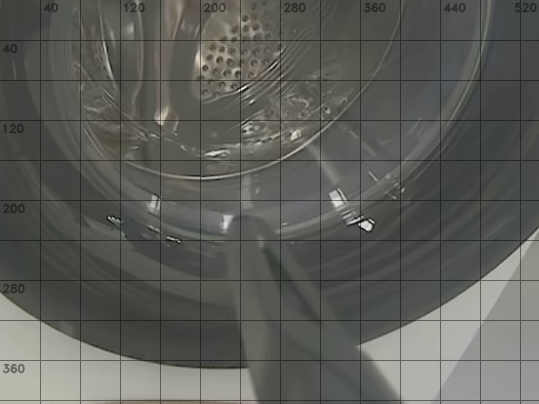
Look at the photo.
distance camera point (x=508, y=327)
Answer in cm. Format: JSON {"answer_cm": 117.8}
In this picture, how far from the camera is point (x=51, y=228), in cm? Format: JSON {"answer_cm": 42.7}
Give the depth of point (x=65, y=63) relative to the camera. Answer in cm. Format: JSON {"answer_cm": 40.1}
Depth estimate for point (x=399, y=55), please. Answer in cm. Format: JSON {"answer_cm": 49.9}
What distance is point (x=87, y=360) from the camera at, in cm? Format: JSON {"answer_cm": 53.2}
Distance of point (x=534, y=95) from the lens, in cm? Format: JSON {"answer_cm": 47.9}
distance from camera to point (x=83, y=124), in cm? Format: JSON {"answer_cm": 43.3}
